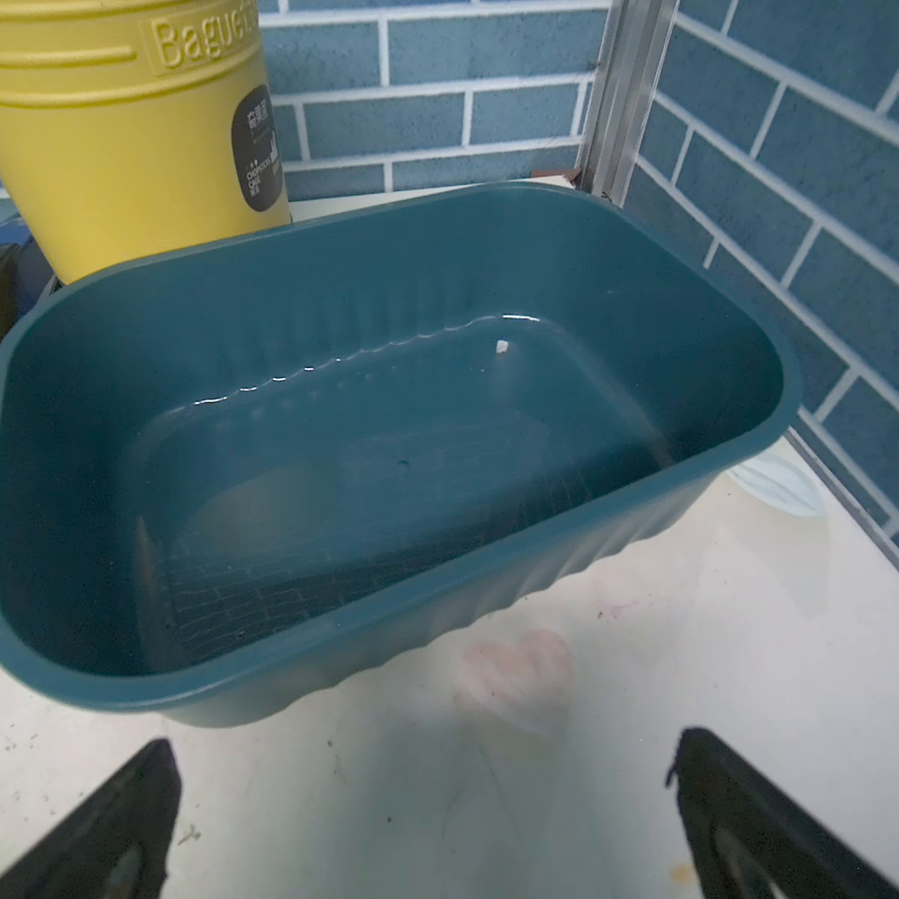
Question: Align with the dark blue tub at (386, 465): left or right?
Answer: Left

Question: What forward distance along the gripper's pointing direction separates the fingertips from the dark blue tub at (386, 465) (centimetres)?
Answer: 13.5 cm

